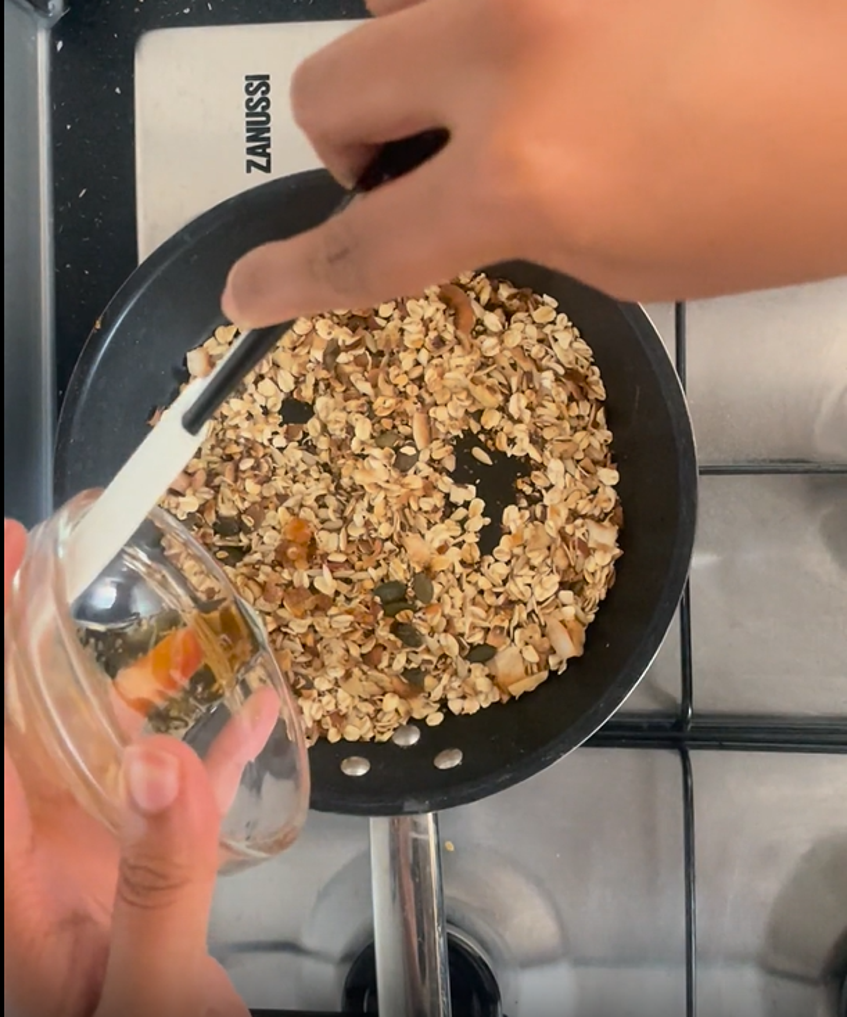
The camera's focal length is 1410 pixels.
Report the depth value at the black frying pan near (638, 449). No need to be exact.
Approximately 24 inches
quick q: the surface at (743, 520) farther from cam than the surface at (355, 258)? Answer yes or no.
Yes
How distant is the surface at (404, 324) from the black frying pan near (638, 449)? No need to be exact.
Approximately 5 inches
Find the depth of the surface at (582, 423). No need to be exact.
Approximately 25 inches
